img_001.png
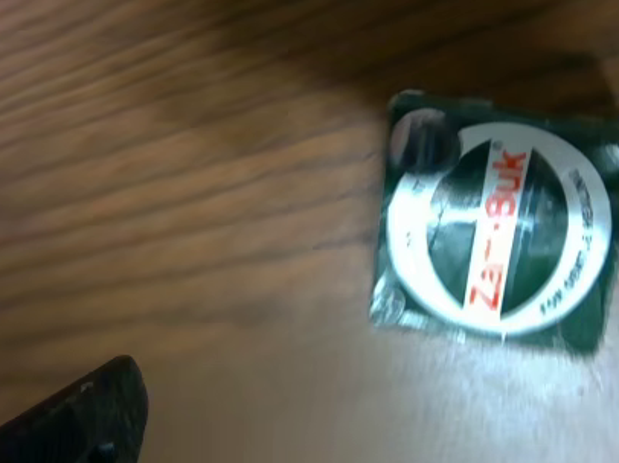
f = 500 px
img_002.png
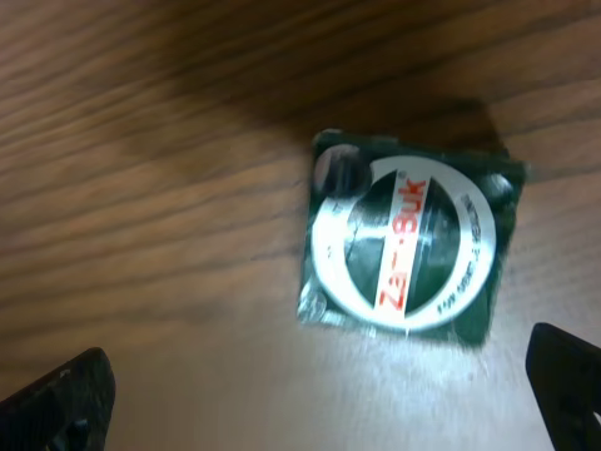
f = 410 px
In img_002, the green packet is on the right.
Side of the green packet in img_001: right.
